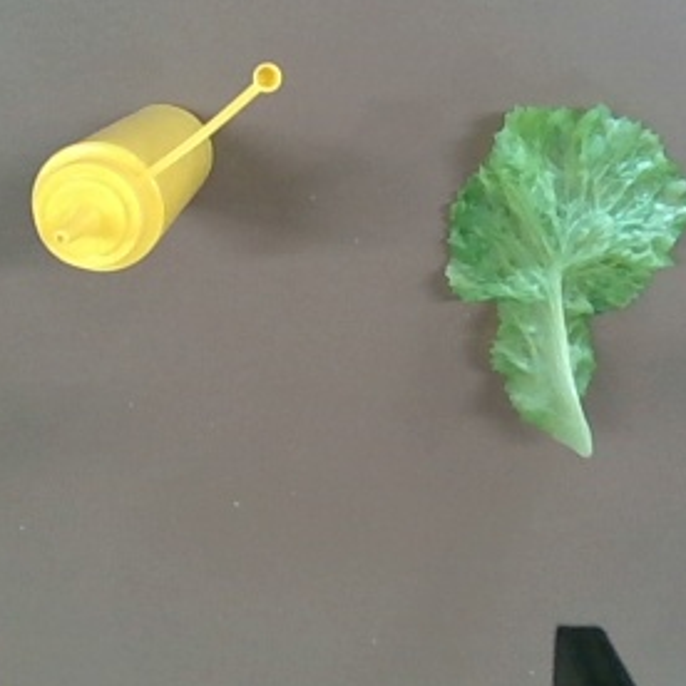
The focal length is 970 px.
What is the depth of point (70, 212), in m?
0.330
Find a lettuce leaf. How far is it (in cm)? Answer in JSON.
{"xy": [572, 212], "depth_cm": 46.7}
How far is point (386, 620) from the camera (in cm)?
55.8
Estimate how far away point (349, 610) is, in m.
0.556
